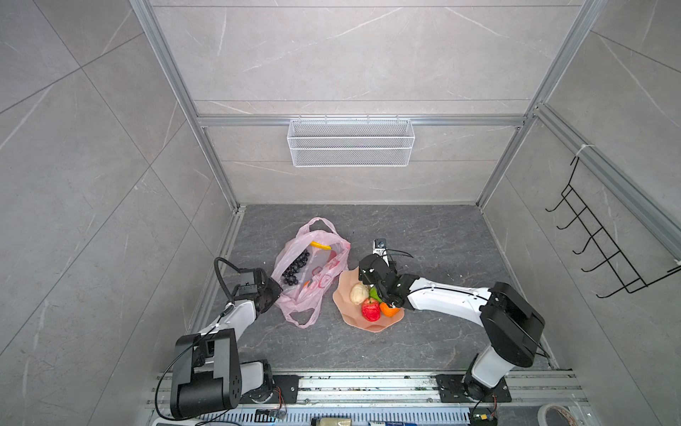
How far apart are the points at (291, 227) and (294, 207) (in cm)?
11.8
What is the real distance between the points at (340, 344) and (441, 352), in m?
0.320
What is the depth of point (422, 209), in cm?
121.6
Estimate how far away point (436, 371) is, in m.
0.797
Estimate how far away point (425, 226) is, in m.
1.156
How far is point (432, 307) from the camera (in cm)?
58.6
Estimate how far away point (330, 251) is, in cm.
105.7
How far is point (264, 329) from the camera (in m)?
0.868
